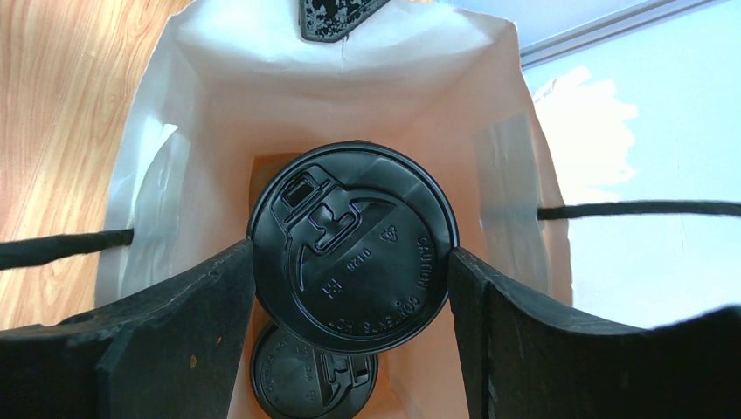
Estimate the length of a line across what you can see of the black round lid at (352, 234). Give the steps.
Real span ≈ 7.9 cm
Edges: (338, 143), (371, 351)
Span in pixels = sqrt((371 - 338)^2 + (351 - 143)^2) = 211 px
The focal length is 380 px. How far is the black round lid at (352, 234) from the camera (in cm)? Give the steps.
Depth = focal length * real span / span in pixels = 380 * 7.9 / 211 = 14.2 cm
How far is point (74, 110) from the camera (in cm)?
26.9
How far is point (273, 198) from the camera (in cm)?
13.9
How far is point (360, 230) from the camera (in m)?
0.142
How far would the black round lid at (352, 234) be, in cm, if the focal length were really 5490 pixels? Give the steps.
Depth = focal length * real span / span in pixels = 5490 * 7.9 / 211 = 205.5 cm
